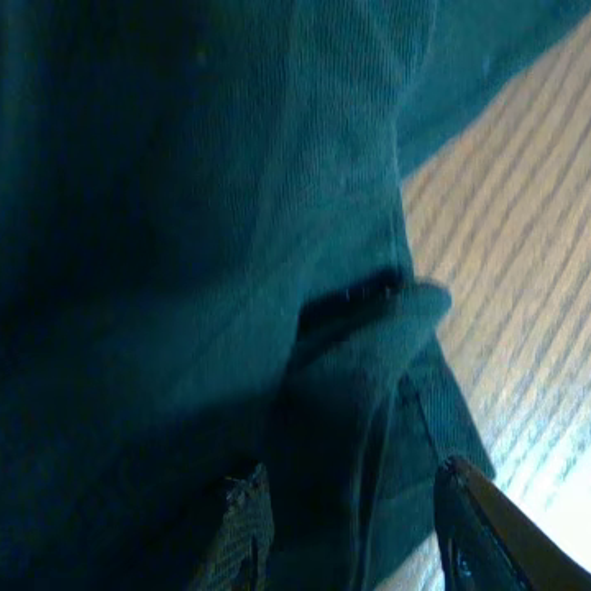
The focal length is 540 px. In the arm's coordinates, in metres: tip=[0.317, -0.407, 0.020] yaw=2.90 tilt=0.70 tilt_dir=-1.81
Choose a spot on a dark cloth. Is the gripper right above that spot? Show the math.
Dark cloth: at (132, 314)
Going straight down, the gripper lands at: (348, 481)
Error right in the picture ≈ -0.038 m
Error up in the picture ≈ 0.029 m
Picture right, in the arm's axes = (cos(yaw), sin(yaw)) = (cos(2.90), sin(2.90)) = (-0.971, 0.239)
Picture up, in the arm's axes = (-sin(yaw), cos(yaw)) = (-0.239, -0.971)
Move = error right × picture right + error up × picture up = -0.038 × (-0.971, 0.239) + 0.029 × (-0.239, -0.971) = (0.030, -0.037) m
Goal = tip + move = (0.317, -0.407) + (0.030, -0.037) = (0.347, -0.444) m
Length of the move = √(0.030² + (-0.037)²) = 0.048 m
Lined up (within 0.02 m)? 0.048 ≥ 0.02, so no
